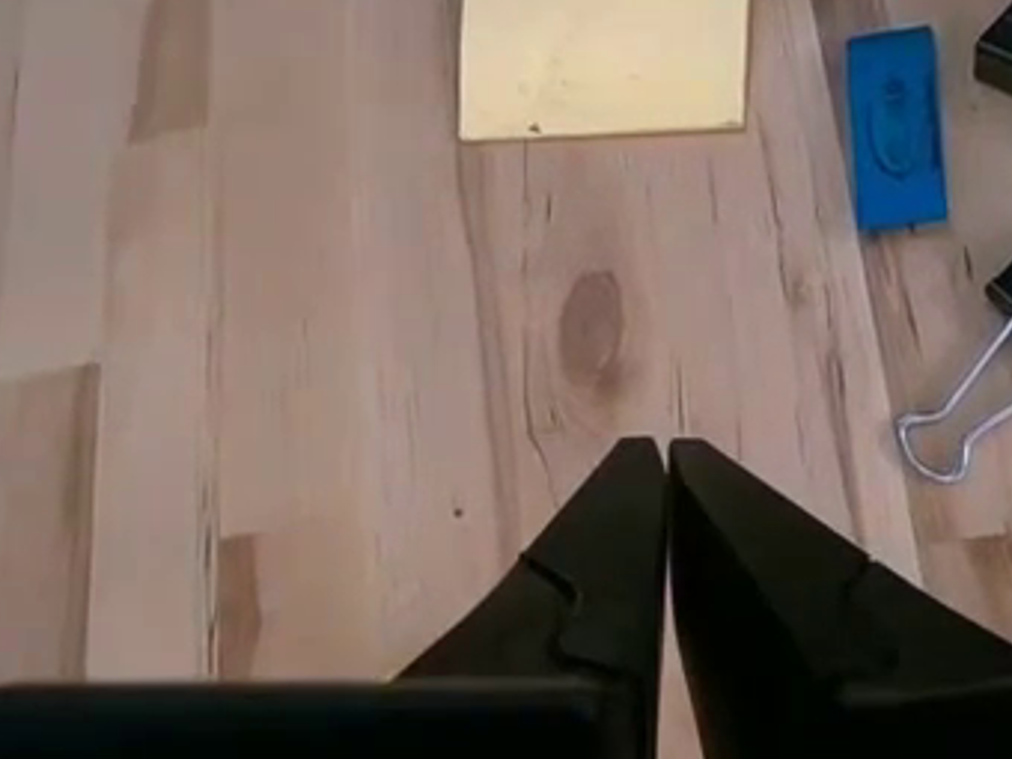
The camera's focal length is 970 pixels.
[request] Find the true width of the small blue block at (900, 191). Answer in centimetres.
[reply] 1.8 centimetres.
